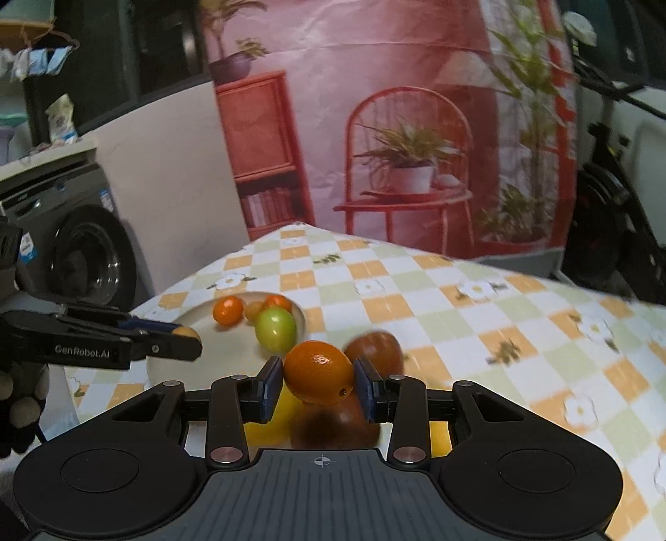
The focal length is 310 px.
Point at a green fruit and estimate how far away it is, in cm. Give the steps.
Position in the image: (274, 326)
Opposite edges: (255, 330), (296, 330)
Apparent size = 296 − 255 = 41 px
True size ≈ 4.6 cm
Depth = focal length × true size ÷ apparent size = 310 × 4.6 ÷ 41 = 34.8 cm
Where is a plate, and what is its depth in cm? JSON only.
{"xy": [232, 350], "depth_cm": 35.6}
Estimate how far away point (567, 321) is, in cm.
29.5
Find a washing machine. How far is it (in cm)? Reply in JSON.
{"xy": [77, 252], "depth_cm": 99.1}
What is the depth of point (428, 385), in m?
0.273
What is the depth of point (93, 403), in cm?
29.8
